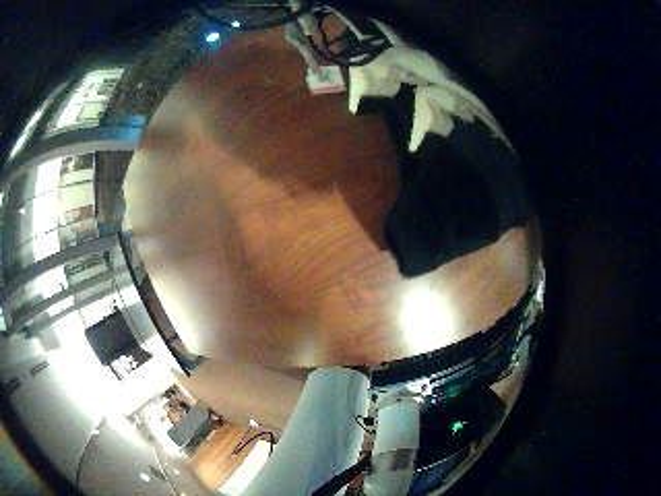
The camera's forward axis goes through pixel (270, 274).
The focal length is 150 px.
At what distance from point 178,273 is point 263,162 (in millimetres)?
261

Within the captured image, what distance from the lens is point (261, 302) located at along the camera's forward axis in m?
0.209

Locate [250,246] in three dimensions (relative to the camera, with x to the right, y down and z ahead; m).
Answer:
(-0.022, -0.035, 0.187)

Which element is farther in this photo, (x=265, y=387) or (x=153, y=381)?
(x=153, y=381)

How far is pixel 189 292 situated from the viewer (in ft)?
0.962

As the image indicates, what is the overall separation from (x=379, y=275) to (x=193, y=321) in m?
0.360

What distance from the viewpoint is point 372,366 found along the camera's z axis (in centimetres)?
95.1

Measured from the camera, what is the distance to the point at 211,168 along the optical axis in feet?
0.572

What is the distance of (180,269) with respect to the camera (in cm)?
28.2

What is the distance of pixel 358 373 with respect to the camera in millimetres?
885

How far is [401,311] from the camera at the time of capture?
0.127 m

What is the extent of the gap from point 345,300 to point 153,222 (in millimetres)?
392

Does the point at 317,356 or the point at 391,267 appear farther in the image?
the point at 317,356

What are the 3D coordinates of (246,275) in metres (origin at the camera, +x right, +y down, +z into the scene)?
(-0.030, 0.001, 0.206)

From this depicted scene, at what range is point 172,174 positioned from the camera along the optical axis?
0.213 meters

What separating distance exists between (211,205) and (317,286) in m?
0.173

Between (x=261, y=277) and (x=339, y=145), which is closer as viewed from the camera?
(x=339, y=145)

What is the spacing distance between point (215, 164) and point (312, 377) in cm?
129.9

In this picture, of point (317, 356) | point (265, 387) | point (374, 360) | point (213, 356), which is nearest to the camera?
point (374, 360)

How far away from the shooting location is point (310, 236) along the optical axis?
0.150m

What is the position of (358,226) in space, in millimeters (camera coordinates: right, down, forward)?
(81, -45, 126)

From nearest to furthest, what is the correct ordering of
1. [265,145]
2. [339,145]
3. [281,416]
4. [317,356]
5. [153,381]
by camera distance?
[339,145] → [265,145] → [317,356] → [281,416] → [153,381]

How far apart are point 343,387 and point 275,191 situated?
1143 mm
